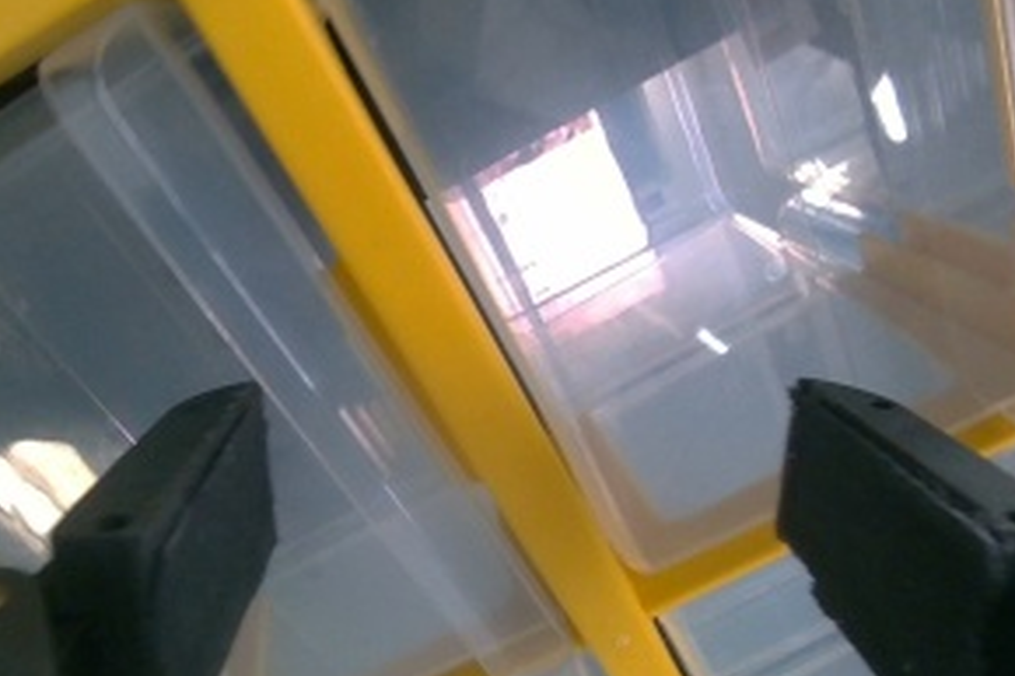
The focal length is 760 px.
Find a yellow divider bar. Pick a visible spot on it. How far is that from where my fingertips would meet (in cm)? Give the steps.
Where the fingertips would meet: at (520, 432), depth ≈ 11.4 cm
Yellow divider bar: at (246, 1), depth ≈ 8.4 cm
Ahead = object depth − fingertip depth = 8.4 − 11.4 = -3.0 cm
Right of the fingertips ≈ -3.3 cm
Down from the fingertips ≈ -5.0 cm
Distance = √(ahead² + right² + down²) = √((-3.0)² + (-3.3)² + (-5.0)²) = 6.7 cm
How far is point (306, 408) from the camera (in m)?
0.096
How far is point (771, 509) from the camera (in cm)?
13.4
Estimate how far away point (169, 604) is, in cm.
6.6
